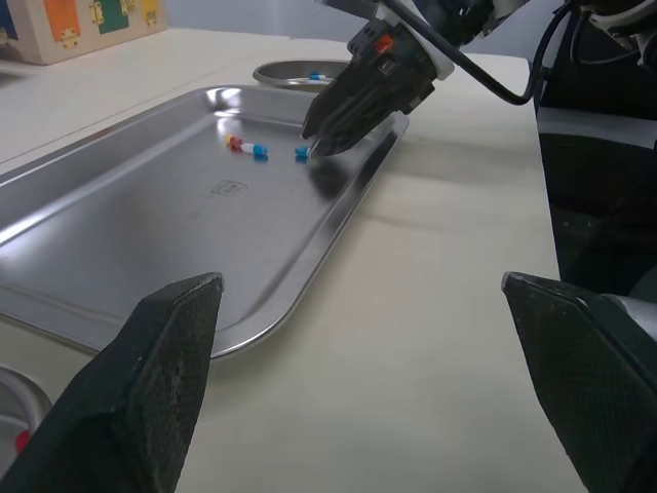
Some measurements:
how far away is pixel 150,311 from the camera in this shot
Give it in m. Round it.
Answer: Approx. 0.07 m.
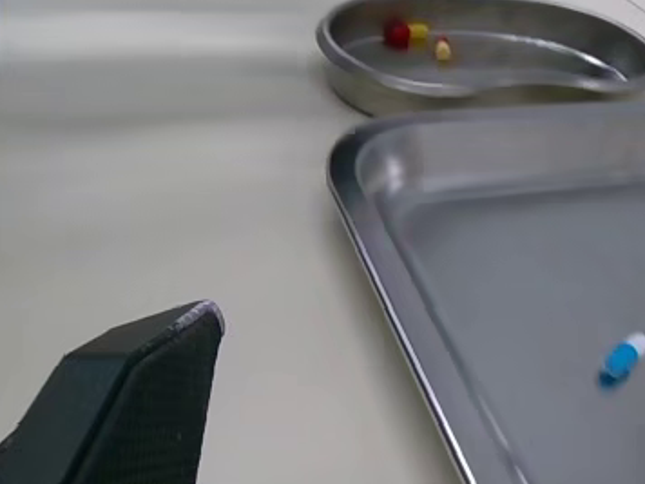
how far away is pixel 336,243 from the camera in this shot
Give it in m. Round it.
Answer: Approx. 0.25 m.
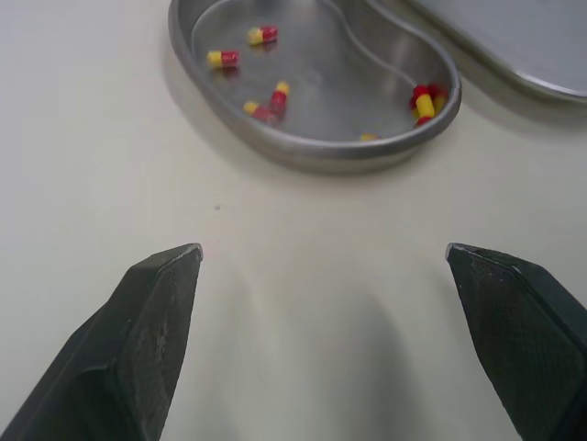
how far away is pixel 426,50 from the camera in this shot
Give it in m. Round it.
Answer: Approx. 0.18 m.
